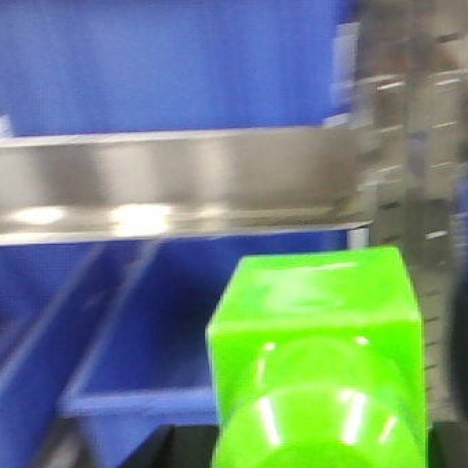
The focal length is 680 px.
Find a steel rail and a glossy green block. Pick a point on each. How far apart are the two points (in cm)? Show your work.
Steel rail: at (117, 182), depth ≈ 66.8 cm
Glossy green block: at (315, 368), depth ≈ 9.6 cm
Offset across the image ≈ 22.4 cm
Depth offset = 66.8 - 9.6 = 57.2 cm
Distance = √(offset across the image² + depth offset²) = √(22.4² + 57.2²) = 61.4 cm
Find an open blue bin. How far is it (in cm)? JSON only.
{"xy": [145, 375], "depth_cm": 96.5}
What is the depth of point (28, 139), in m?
0.663
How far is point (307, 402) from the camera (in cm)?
9.1
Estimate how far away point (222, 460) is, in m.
0.091
